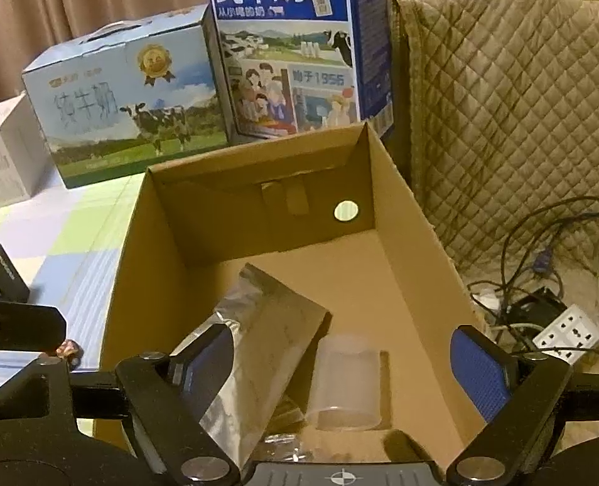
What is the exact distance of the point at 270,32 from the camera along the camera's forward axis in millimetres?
560

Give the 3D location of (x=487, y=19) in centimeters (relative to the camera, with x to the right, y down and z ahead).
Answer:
(26.7, -32.3, 58.5)

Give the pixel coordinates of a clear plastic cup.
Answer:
(346,380)

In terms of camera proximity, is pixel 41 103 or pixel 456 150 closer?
pixel 41 103

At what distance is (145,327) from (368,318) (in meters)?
0.194

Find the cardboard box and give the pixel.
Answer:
[409,226]

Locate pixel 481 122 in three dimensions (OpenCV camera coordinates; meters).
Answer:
(0.277, -0.185, 0.669)

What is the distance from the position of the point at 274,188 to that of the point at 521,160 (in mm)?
473

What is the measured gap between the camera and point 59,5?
4.234 ft

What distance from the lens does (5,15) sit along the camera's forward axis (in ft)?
4.257

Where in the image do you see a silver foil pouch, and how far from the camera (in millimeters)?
[262, 352], 332 millimeters

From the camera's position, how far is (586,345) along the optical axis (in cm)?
59.8

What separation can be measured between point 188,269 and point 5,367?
0.238 meters

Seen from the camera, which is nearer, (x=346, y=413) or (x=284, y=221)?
(x=346, y=413)

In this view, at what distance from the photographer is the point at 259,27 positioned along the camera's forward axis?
56.4 centimetres

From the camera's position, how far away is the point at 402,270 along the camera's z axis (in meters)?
0.406

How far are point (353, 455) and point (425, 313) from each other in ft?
0.400

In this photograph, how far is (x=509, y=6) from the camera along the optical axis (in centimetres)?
57.2

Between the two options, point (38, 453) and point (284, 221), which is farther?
point (284, 221)

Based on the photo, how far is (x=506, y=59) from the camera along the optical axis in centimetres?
61.4
